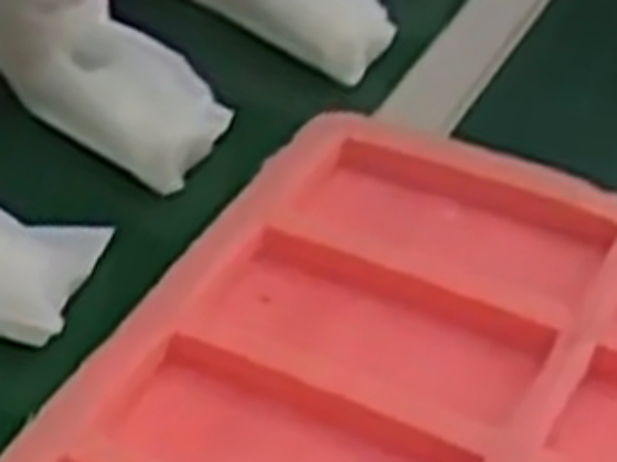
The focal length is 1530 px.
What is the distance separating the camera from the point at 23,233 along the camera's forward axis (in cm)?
70.5

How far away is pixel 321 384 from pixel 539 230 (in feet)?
0.508

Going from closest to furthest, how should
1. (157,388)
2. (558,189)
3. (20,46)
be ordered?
(157,388)
(558,189)
(20,46)

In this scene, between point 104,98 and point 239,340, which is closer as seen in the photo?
point 239,340

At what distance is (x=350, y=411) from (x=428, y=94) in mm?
315

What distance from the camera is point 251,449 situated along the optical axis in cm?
60.9

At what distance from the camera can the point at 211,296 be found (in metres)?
0.661

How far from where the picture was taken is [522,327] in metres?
0.660

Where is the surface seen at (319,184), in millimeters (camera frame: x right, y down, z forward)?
(5, -22, 734)

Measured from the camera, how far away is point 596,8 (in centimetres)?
86.8

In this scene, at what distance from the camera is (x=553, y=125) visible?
882 millimetres

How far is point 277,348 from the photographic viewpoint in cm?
63.9

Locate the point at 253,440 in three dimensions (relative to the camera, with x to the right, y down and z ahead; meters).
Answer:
(-0.022, 0.083, 0.614)

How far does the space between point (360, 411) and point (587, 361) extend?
0.098 m

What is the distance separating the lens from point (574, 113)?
0.881 m

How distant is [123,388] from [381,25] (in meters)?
0.314

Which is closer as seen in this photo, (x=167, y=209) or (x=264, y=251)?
(x=264, y=251)

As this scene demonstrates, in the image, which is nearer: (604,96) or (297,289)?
(297,289)

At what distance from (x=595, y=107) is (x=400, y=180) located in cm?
18.2

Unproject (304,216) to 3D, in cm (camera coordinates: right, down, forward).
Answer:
(-0.2, -0.7, 71.1)

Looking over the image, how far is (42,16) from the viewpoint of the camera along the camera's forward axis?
2.617ft

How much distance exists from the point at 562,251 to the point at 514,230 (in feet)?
0.084

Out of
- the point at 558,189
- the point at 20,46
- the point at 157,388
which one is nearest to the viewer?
the point at 157,388
